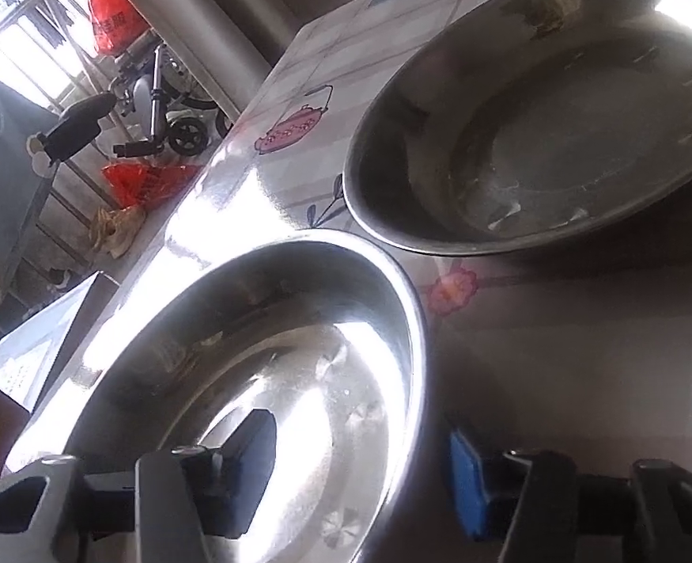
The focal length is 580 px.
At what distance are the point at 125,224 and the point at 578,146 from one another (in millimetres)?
2163

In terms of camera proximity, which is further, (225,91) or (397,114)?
(225,91)

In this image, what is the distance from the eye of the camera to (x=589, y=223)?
0.494ft

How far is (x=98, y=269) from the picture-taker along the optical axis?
2.18 meters

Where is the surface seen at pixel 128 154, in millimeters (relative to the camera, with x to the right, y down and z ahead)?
(-684, -400, 1744)

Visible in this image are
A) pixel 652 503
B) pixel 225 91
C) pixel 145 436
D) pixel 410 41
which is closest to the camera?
pixel 652 503

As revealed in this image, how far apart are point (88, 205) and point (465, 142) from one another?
7.988 feet

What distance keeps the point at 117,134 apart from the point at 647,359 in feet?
7.81

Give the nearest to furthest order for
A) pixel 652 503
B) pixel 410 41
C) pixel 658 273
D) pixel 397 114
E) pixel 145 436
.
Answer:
pixel 652 503 → pixel 658 273 → pixel 145 436 → pixel 397 114 → pixel 410 41

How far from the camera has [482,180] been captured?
250mm

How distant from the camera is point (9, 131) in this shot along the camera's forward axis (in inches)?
82.41

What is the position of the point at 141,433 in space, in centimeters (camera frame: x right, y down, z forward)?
(-8.1, 6.0, 21.8)

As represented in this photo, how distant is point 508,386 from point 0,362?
93.5 cm

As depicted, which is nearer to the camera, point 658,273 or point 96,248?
point 658,273

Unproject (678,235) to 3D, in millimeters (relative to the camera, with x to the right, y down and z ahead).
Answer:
(107, -15, 169)

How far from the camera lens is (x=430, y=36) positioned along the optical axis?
15.68 inches

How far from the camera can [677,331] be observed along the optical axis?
15.1 centimetres

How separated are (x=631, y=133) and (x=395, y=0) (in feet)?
1.21

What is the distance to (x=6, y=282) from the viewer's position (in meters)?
2.06

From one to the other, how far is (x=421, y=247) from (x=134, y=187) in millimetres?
2186

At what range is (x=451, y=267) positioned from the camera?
0.23m

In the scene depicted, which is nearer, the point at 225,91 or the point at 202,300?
the point at 202,300

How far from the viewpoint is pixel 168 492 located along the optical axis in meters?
0.08
